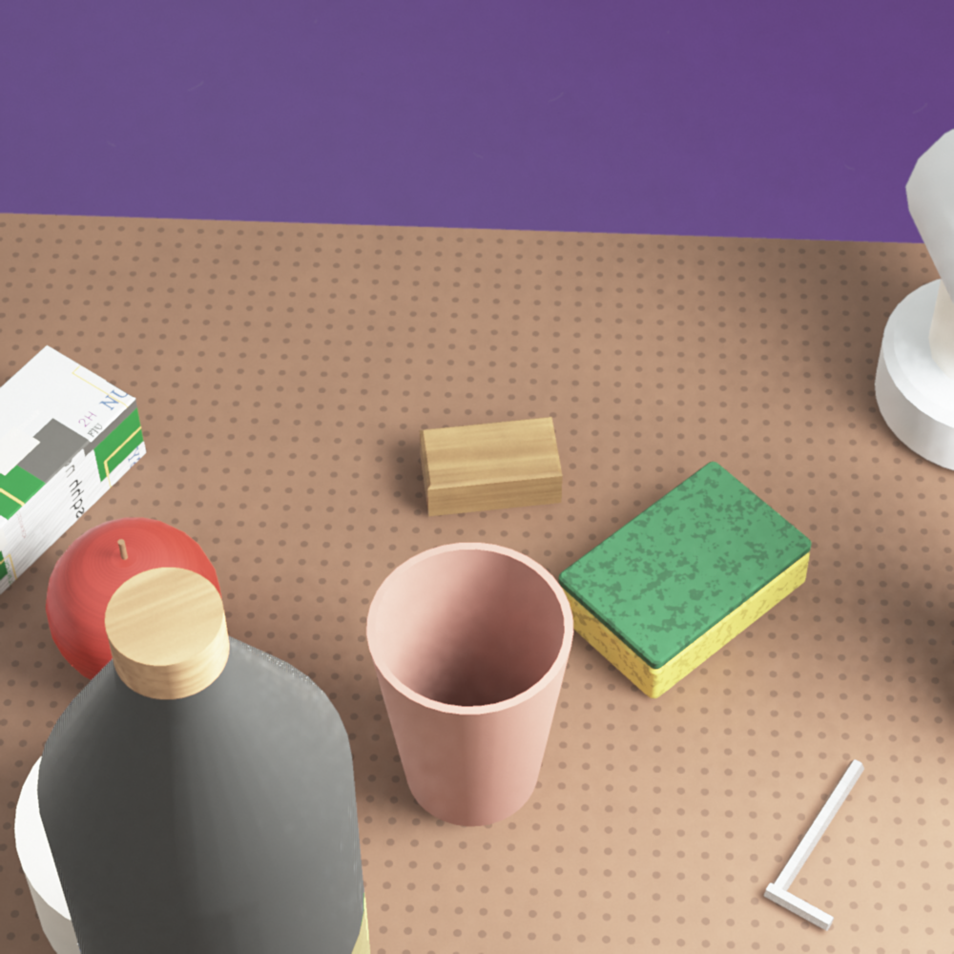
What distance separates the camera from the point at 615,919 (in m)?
0.906

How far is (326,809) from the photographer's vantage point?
66.3 cm

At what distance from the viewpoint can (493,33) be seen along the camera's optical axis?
2.533 metres

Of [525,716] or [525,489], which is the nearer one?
[525,716]

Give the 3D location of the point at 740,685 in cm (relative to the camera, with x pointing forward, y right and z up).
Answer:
(96.8, 10.5, -8.3)

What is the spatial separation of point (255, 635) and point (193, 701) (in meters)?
0.363

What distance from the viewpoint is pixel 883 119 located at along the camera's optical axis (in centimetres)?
245.2

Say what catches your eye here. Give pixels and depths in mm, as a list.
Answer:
- sponge (684,578): 966 mm
- hex key (806,848): 917 mm

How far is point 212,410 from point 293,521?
7.1 centimetres

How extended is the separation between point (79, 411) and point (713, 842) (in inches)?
12.41

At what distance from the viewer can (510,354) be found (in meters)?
1.074

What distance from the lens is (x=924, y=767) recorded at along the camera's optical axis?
0.944 meters

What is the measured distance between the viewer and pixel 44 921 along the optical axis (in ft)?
2.897

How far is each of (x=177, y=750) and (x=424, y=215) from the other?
5.832ft

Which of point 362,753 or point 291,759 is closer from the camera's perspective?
point 291,759

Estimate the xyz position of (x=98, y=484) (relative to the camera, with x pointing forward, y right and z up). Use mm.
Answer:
(1020, -159, -3)

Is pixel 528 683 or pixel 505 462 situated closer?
pixel 528 683

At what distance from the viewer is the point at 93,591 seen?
3.036 feet
